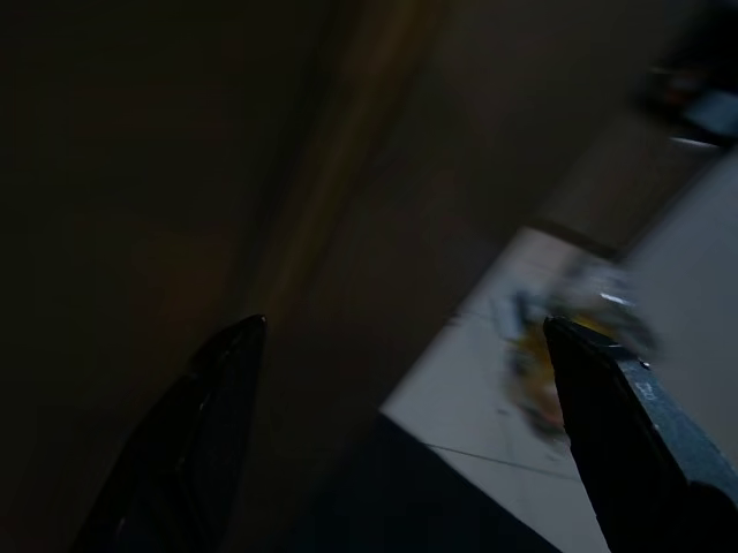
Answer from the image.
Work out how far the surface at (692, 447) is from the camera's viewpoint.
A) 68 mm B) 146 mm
A)
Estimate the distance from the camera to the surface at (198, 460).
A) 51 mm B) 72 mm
B)
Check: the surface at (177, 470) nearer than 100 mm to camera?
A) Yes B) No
A)
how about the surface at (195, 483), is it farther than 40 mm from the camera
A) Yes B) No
A)
